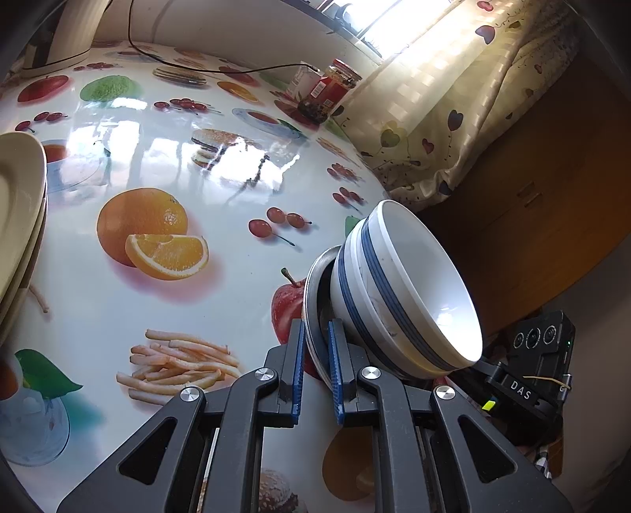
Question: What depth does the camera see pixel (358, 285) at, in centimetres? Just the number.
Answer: 10.5

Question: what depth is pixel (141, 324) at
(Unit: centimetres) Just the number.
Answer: 9.9

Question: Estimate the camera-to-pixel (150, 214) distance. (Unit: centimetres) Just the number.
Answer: 13.1

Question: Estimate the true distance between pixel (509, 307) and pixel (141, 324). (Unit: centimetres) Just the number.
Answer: 107.9

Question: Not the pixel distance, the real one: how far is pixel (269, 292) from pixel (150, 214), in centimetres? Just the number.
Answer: 9.8

